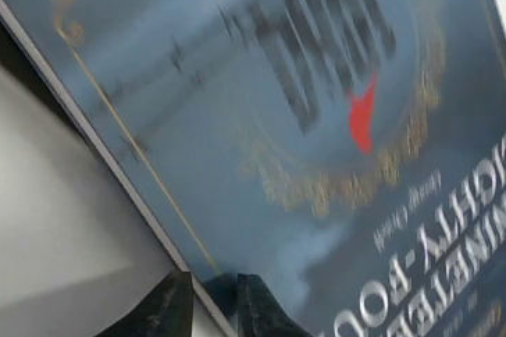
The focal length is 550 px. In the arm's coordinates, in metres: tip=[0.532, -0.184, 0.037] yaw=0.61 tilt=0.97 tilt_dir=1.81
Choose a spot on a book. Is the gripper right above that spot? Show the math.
Book: at (277, 55)
Going straight down, the gripper lands at: (212, 283)
Error right in the picture ~ 0.014 m
Error up in the picture ~ 0.061 m
Picture right, in the arm's axes = (cos(yaw), sin(yaw)) = (cos(0.61), sin(0.61)) = (0.820, 0.573)
Picture up, in the arm's axes = (-sin(yaw), cos(yaw)) = (-0.573, 0.820)
Move = error right * picture right + error up * picture up = 0.014 * (0.820, 0.573) + 0.061 * (-0.573, 0.820) = (-0.023, 0.058) m
New position = tip + move = (0.532, -0.184) + (-0.023, 0.058) = (0.509, -0.126) m
Distance to move = sqrt((-0.023)**2 + 0.058**2) = 0.062 m
Lined up (within 0.02 m)? 0.062 >= 0.02, so no
